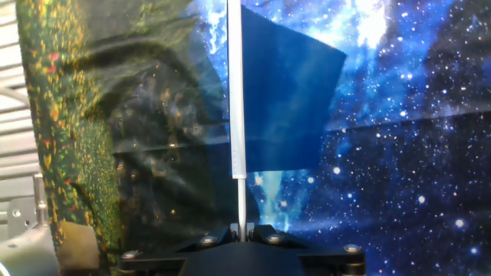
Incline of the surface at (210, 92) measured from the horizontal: 0°
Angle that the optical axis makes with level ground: 77°
